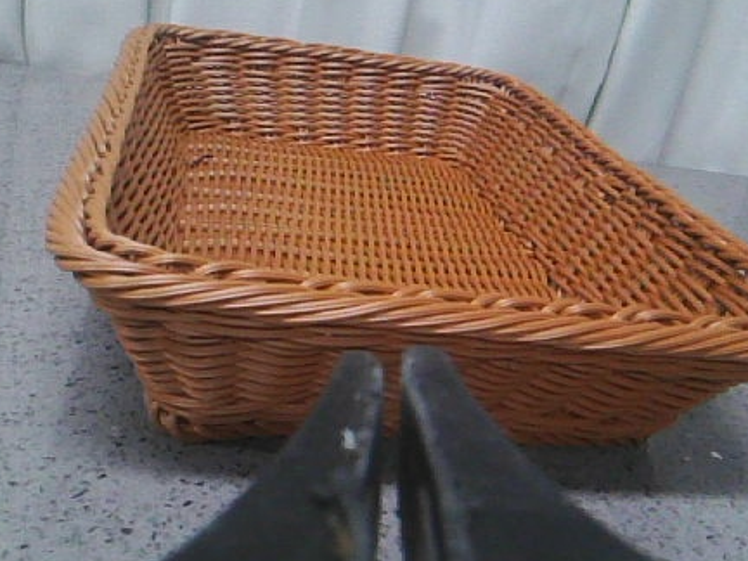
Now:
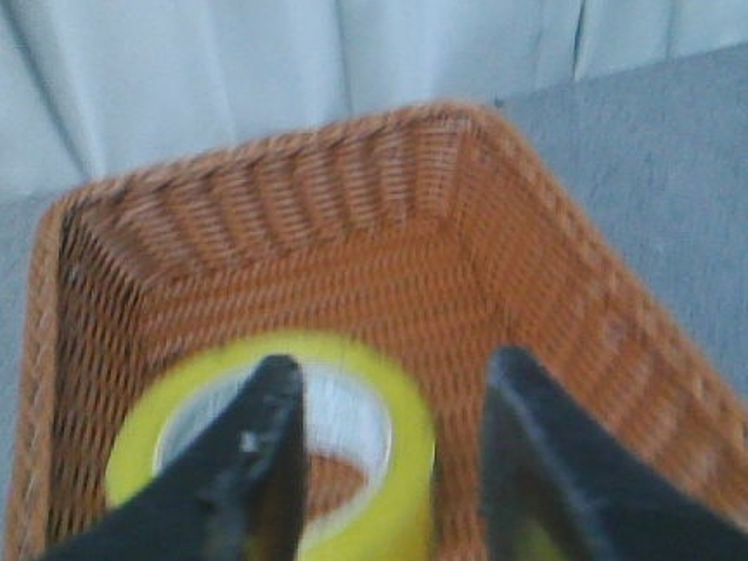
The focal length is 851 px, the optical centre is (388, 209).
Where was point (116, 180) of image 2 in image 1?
[203, 31]
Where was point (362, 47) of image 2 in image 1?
[415, 55]
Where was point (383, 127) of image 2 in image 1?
[433, 68]
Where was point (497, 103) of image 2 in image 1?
hidden
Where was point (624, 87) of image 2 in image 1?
hidden
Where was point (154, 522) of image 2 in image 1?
on the gripper
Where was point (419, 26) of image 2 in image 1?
[468, 50]
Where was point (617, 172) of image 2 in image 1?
hidden
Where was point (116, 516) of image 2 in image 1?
on the gripper
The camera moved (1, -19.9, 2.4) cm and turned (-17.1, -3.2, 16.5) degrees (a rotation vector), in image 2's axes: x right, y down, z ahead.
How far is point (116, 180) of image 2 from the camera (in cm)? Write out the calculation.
Match in image 1: (203, 31)
Lens distortion: small
Corrected for the turn = (203, 31) rotated by (17.1, 3.2, -16.5) degrees = (150, -190)
Disparity in y = -190 − 180 = -370 px
Pixels from centre = -190 − 209 = -399 px
Depth = (focal length × move down − pixels from centre × move ahead) ÷ disparity = (851 × (-19.9) − (-399) × 2.4) ÷ (-370) = (-16934.9 − (-957.6)) ÷ (-370) = -15977.3 ÷ (-370) = 43.2 cm
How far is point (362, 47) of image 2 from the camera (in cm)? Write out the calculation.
Match in image 1: (415, 55)
Lens distortion: small
Corrected for the turn = (415, 55) rotated by (17.1, 3.2, -16.5) degrees = (379, -237)
Disparity in y = -237 − 47 = -284 px
Pixels from centre = -237 − 209 = -446 px
Depth = (focal length × move down − pixels from centre × move ahead) ÷ disparity = (851 × (-19.9) − (-446) × 2.4) ÷ (-284) = (-16934.9 − (-1070.4)) ÷ (-284) = -15864.5 ÷ (-284) = 55.9 cm
